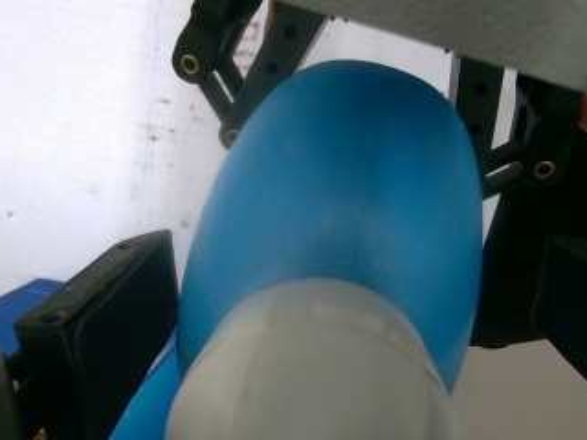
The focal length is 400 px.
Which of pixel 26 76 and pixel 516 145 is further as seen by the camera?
pixel 26 76

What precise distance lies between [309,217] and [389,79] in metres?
0.037

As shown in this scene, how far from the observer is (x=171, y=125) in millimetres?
335

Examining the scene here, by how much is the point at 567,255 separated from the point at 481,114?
4.4 cm

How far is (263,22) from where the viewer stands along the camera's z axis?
1.015 feet

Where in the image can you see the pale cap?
(310, 365)

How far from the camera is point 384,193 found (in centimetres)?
6.2

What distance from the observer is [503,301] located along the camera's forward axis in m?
0.427

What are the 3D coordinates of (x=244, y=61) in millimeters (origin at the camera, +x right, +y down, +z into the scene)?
(-38, -126, 318)

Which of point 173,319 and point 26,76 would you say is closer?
point 173,319

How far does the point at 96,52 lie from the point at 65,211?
138 mm

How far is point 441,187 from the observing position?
0.234 ft

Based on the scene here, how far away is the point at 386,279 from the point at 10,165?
1.302 feet

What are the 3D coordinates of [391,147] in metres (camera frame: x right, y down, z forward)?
(0.018, -0.013, 0.071)

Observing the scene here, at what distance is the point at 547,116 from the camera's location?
0.080 metres

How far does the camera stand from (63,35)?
0.325 m

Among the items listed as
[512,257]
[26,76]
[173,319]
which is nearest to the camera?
[173,319]

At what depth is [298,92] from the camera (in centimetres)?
7.7
